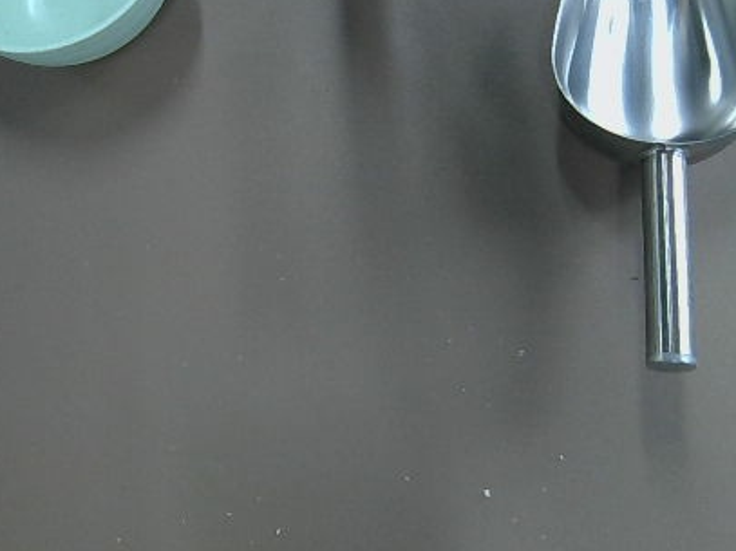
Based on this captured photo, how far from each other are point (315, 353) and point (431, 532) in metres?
0.097

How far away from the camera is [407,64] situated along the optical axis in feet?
1.414

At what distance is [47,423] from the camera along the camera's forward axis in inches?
16.20

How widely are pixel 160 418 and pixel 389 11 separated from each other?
240 millimetres

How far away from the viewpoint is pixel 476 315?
1.310 ft

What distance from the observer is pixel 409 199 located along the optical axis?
0.415 m

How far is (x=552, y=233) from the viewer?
404mm

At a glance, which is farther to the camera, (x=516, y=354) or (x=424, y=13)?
(x=424, y=13)

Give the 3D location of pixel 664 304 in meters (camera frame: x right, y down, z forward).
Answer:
(0.118, 0.011, 0.338)

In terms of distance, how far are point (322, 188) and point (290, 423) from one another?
0.118 metres

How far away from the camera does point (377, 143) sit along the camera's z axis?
0.424 metres

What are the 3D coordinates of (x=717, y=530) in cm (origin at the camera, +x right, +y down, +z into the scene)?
(15.0, 10.9, 36.9)

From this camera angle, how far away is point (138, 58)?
17.72 inches

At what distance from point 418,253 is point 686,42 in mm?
158

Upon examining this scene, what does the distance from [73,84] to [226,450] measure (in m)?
0.218

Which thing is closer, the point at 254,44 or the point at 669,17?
the point at 669,17

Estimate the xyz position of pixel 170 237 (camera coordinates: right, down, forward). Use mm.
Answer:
(-101, -20, 425)

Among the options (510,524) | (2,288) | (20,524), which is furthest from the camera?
(2,288)

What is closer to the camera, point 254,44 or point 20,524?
point 20,524

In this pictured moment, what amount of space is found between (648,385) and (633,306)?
3.7 centimetres

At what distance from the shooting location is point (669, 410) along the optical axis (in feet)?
1.250

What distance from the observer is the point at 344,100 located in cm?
43.1

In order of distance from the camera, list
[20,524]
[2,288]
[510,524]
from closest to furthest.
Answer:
[510,524], [20,524], [2,288]
